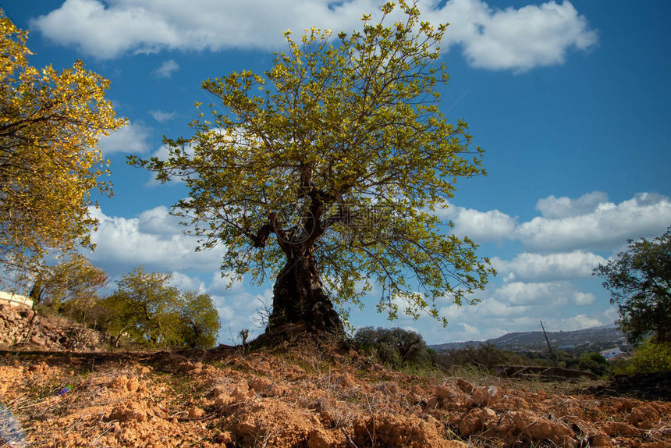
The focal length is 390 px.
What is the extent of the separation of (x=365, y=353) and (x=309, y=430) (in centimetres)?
737

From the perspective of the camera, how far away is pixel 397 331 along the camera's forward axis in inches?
550

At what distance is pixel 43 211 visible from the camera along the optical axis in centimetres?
1086

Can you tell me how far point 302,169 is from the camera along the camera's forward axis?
35.7 feet

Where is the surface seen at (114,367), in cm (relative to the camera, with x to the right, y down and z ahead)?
(-383, 248, 682)

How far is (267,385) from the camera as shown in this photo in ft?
17.8

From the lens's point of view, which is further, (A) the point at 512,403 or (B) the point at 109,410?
(A) the point at 512,403

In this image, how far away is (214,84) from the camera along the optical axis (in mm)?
10188

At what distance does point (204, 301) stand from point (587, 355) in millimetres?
27493

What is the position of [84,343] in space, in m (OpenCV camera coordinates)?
(-10.19, 4.87, 16.02)

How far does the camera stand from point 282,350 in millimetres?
9703

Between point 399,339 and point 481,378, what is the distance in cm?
612

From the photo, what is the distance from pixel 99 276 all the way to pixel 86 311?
3.44 m

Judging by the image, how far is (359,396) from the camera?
17.8 feet

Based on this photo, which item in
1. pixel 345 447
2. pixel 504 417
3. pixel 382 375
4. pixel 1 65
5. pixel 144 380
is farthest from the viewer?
pixel 1 65

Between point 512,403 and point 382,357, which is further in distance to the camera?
point 382,357

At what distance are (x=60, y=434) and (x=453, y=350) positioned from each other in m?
15.9

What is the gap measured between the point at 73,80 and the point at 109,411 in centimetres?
1047

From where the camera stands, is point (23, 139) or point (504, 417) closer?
point (504, 417)

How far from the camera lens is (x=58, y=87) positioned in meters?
10.6

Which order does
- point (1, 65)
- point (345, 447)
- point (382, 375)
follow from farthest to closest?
point (1, 65) → point (382, 375) → point (345, 447)

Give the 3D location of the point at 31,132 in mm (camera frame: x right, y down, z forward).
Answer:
(-8094, -2442, 10500)

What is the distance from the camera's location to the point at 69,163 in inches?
436
